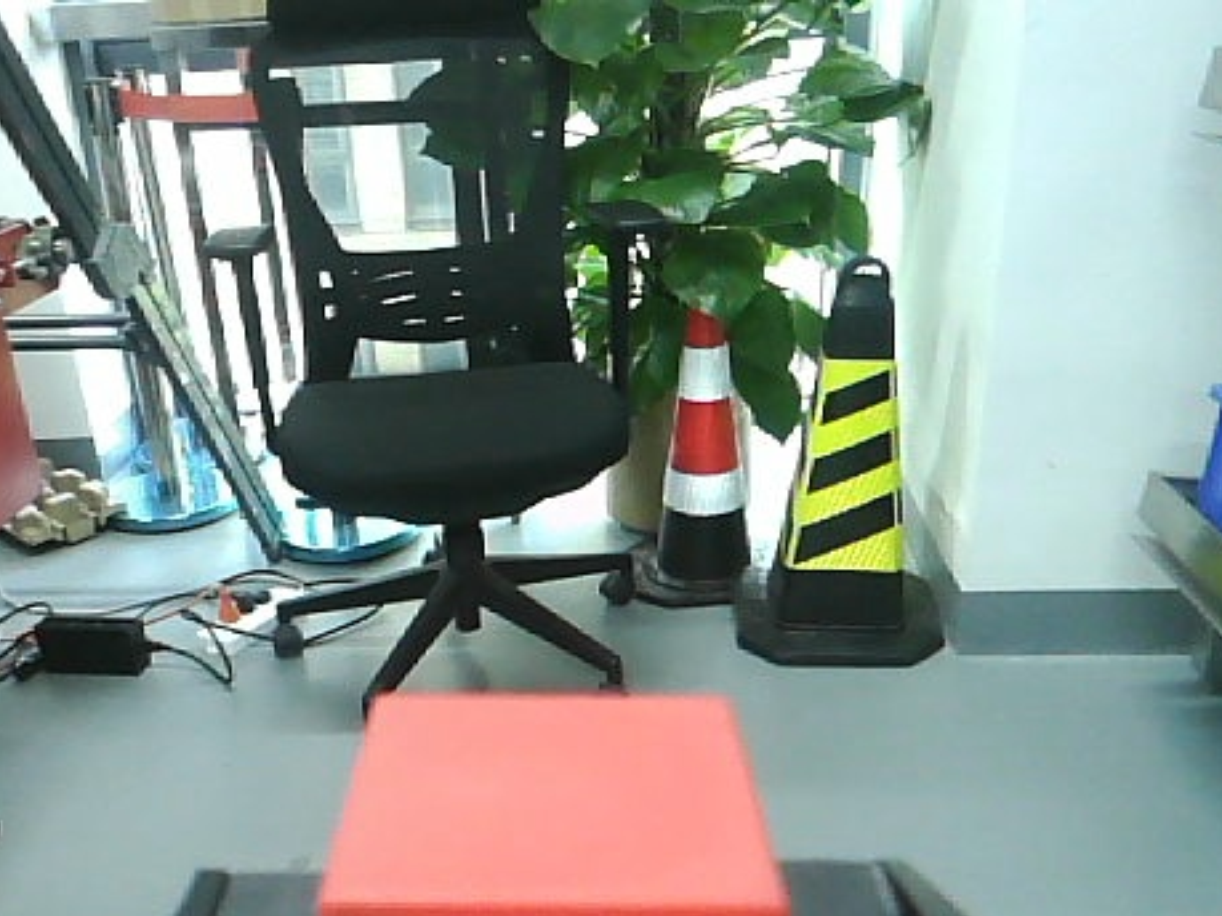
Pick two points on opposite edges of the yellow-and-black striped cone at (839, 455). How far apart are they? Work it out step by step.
True size ≈ 60.2 cm
Opposite edges: (839, 278), (839, 664)
Size in the image = 664 - 278 = 386 px
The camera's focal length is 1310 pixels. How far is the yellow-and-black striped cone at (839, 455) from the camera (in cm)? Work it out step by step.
Distance = focal length * true size / size in the image = 1310 * 60.2 / 386 = 204.3 cm
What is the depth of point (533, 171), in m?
2.12
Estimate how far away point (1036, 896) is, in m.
1.59
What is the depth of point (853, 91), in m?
2.34
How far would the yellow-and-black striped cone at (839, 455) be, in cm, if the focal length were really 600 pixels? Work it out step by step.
Distance = focal length * true size / size in the image = 600 * 60.2 / 386 = 93.6 cm
